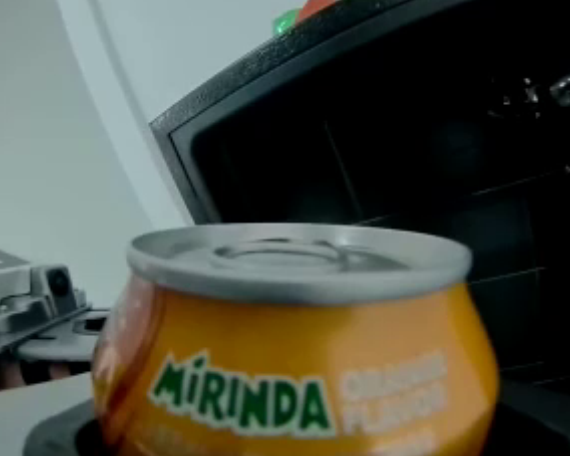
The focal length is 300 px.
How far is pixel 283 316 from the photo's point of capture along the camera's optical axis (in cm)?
5.8

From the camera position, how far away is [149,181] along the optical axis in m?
0.699

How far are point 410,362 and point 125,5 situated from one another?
2.778 ft

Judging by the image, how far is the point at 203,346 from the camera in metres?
0.060

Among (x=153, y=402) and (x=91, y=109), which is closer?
(x=153, y=402)

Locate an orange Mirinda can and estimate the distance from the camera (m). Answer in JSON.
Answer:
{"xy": [300, 358], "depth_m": 0.057}

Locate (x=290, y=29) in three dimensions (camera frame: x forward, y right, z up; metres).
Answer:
(0.179, 0.002, 0.132)

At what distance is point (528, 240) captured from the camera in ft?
1.365

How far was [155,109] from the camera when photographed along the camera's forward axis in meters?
0.642

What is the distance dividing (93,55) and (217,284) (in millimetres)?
847

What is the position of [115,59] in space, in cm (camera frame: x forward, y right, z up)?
(62.5, -41.4, 40.2)

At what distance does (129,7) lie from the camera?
0.565 m

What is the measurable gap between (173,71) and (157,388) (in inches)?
26.58

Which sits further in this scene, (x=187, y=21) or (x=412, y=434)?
(x=187, y=21)

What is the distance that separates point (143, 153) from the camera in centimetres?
67.6

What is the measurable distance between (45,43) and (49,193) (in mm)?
427

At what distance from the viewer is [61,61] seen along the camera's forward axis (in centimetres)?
64.1

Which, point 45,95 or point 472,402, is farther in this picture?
point 45,95
